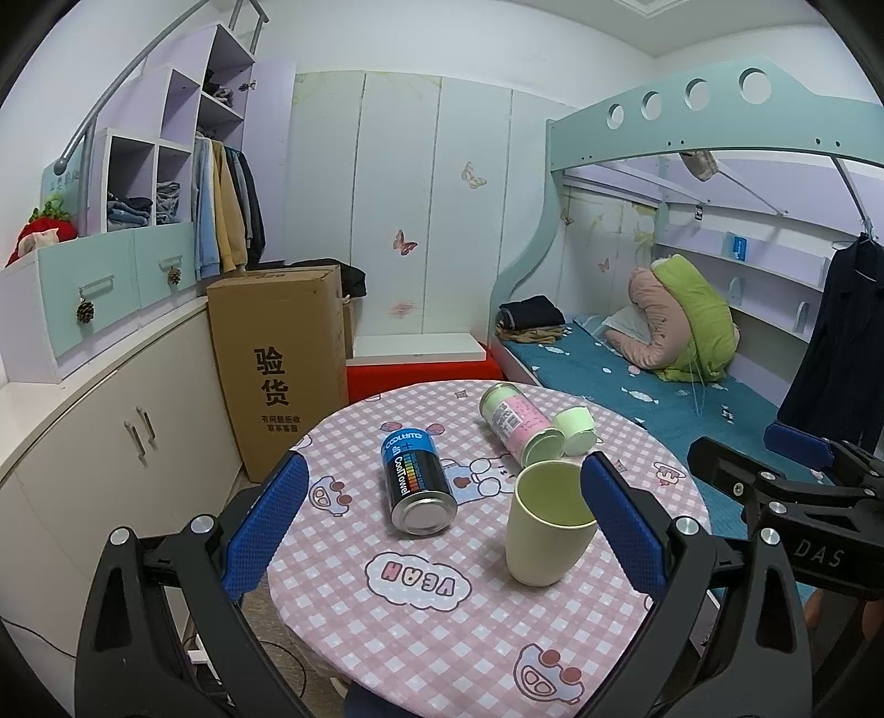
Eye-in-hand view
If a marble started at the cardboard box near <282, 364> and rolled straight toward the right edge of the photo, would it cross the photo's centre line?
A. no
B. yes
B
Reading the photo left to right like a line of English text, do you come to the cardboard box near <282, 364> after or before the photo's centre?
A. before
B. after
A
